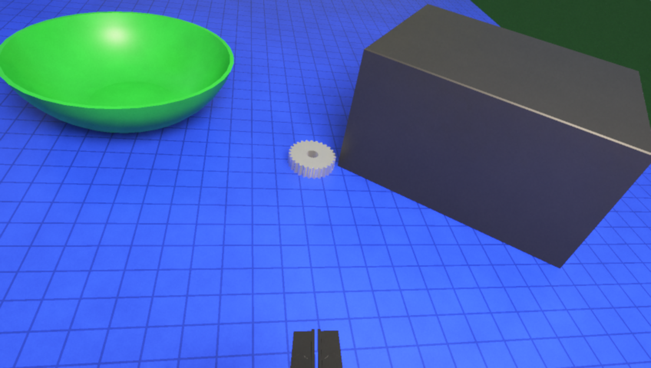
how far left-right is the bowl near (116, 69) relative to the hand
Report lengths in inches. 7.1 inches left.
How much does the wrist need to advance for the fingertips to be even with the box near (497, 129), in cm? About 12.8 centimeters.
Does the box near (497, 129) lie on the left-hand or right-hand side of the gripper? Right.
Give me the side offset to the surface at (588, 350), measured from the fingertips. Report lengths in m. 0.159 meters right.
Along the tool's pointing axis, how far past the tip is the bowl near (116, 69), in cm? About 26.7 centimeters.
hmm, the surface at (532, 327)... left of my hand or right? Right.
